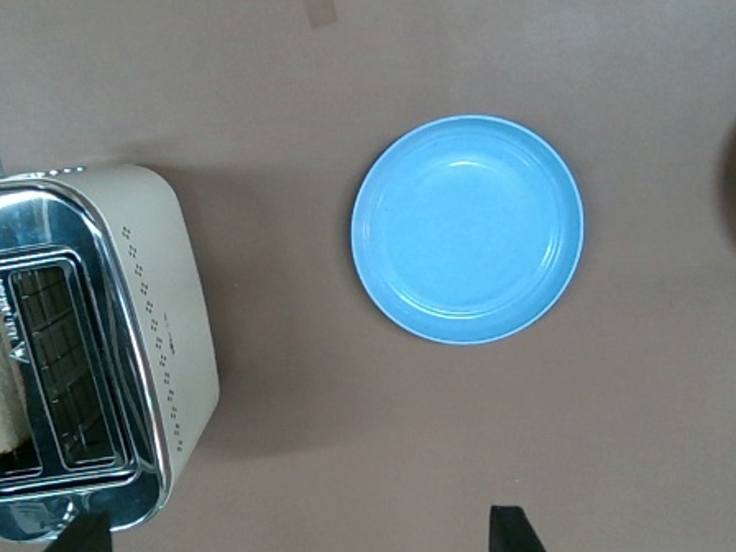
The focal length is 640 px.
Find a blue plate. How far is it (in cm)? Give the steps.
Position in the image: (469, 216)
Edge pixels: (352, 230), (582, 230)
Apparent span = 582 - 352 = 230 px
Physical span: about 19.8 cm
Distance = focal length * physical span / apparent span = 640 * 19.8 / 230 = 55.1 cm
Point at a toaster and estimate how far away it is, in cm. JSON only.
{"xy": [79, 252], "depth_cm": 39.3}
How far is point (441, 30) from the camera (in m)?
0.530
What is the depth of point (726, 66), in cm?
53.1
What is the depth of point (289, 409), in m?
0.612
